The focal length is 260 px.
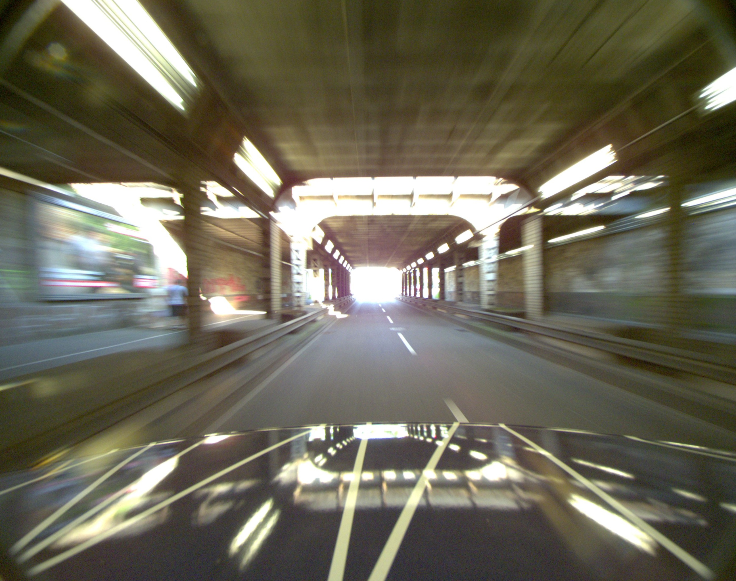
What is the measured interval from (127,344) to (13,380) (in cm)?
300

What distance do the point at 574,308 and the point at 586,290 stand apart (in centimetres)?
122

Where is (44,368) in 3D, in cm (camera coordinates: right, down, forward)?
(-647, 149, 514)

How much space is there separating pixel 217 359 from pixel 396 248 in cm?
1648

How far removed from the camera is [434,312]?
1595 centimetres

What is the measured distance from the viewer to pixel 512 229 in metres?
13.9

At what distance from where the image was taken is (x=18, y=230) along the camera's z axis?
6629 mm

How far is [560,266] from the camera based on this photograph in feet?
48.6

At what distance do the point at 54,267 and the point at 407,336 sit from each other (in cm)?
1048

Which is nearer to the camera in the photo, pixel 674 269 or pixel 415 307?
pixel 674 269

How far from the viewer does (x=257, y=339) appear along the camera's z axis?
18.0ft

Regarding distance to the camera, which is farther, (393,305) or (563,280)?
(393,305)

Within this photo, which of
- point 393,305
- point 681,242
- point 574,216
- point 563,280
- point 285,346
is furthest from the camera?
point 393,305

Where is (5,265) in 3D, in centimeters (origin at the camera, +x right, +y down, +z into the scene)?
(-903, -68, 641)

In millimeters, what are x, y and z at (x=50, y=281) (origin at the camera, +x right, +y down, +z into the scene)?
(-8880, -338, 7196)

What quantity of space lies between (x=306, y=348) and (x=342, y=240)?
31.0 ft

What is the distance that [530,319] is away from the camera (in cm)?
803

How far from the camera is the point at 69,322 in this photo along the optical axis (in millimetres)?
7607

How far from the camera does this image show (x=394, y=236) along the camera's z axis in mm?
15612

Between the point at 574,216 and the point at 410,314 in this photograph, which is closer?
the point at 574,216

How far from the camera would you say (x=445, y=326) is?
36.6 ft

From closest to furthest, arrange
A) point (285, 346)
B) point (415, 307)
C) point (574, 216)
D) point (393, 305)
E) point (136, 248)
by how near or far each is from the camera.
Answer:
point (285, 346) → point (136, 248) → point (574, 216) → point (415, 307) → point (393, 305)

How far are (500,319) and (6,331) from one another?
13478 millimetres
